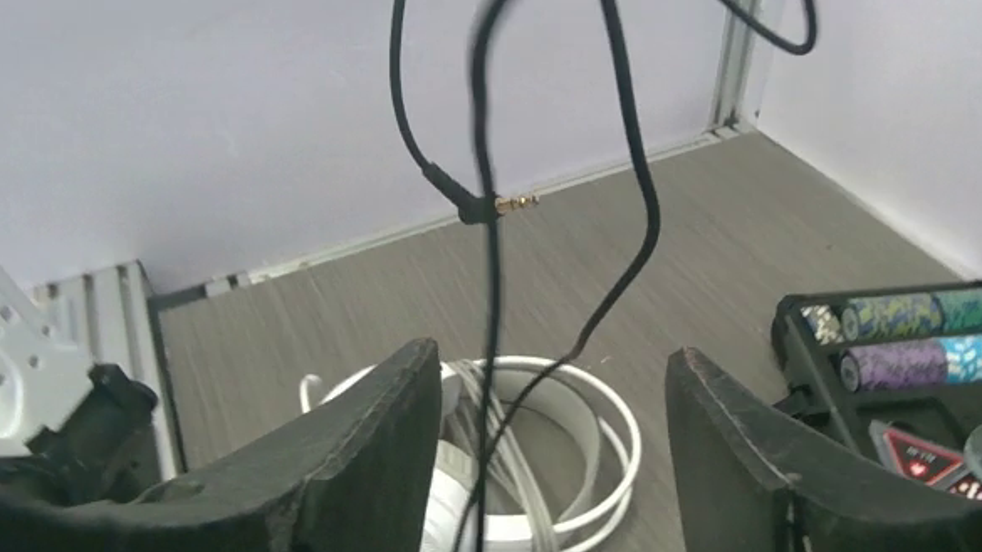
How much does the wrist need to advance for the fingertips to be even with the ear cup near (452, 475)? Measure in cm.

10.7cm

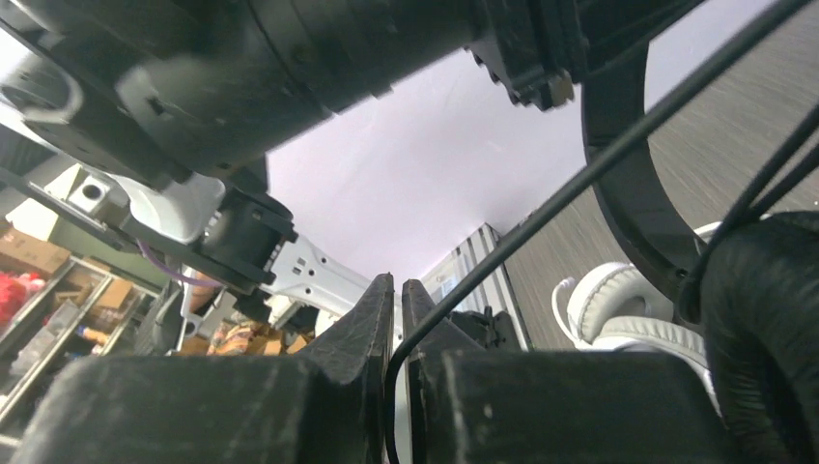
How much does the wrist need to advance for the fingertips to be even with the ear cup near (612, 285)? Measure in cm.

13.0cm

